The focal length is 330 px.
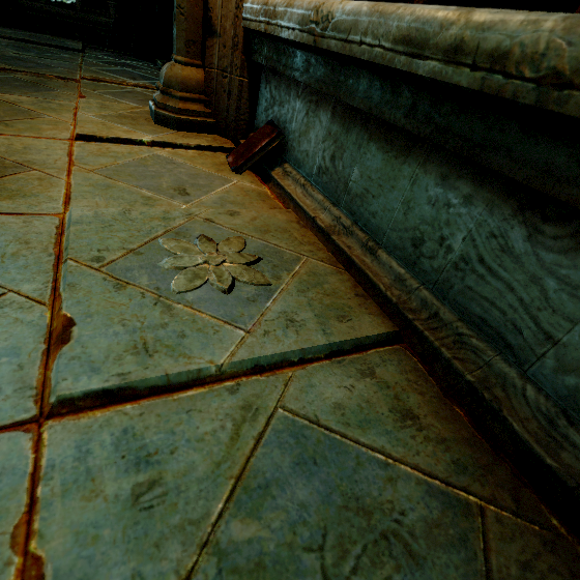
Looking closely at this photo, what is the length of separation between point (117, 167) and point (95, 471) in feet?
5.17

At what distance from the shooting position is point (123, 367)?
0.75 metres

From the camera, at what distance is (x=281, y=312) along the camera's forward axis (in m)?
1.02

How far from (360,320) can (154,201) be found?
1.08 m

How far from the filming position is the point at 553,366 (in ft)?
2.80

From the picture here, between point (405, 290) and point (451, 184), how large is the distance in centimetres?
37

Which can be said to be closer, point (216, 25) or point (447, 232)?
point (447, 232)

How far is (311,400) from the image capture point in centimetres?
84

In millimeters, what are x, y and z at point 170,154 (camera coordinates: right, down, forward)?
(-738, -827, 2026)

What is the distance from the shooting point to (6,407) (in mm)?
661

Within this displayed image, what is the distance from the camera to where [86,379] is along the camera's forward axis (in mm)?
705

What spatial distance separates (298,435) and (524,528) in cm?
51

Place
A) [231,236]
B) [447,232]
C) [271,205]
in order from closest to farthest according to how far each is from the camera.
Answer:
[447,232] → [231,236] → [271,205]

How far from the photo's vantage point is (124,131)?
6.84 feet

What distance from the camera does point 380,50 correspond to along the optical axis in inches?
41.7

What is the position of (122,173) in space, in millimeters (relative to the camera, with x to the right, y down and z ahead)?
(-854, -591, 1670)

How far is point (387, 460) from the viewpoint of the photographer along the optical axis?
30.0 inches

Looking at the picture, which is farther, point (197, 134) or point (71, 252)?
point (197, 134)

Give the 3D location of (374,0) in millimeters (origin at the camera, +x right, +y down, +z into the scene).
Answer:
(373, -1288, 1513)

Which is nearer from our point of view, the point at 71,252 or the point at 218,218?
the point at 71,252

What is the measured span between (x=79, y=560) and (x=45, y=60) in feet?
15.3

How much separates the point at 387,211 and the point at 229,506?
3.64ft

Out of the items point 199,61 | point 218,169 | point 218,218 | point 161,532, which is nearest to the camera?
point 161,532
